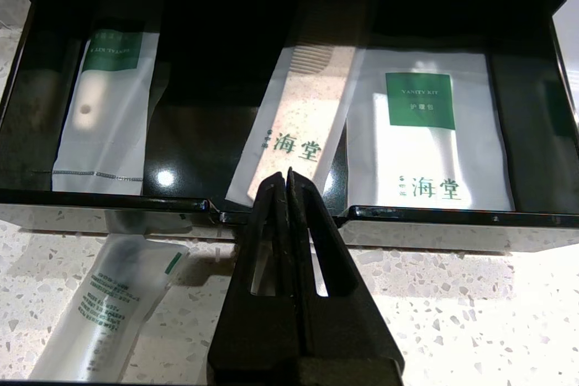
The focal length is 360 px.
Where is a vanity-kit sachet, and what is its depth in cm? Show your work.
Pixel: (421, 137)
Edges: (347, 126), (498, 132)
Span in pixels = √((498 - 347)² + (132 - 126)²) = 151 px
Physical span ≈ 7.3 cm
Depth = focal length · physical span / span in pixels = 360 · 7.3 / 151 = 17.4 cm
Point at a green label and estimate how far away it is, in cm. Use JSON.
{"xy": [114, 52], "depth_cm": 19.3}
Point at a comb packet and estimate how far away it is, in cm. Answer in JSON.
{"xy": [289, 127], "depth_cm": 18.0}
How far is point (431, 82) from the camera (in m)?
0.19
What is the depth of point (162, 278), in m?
0.15
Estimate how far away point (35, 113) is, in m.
0.16
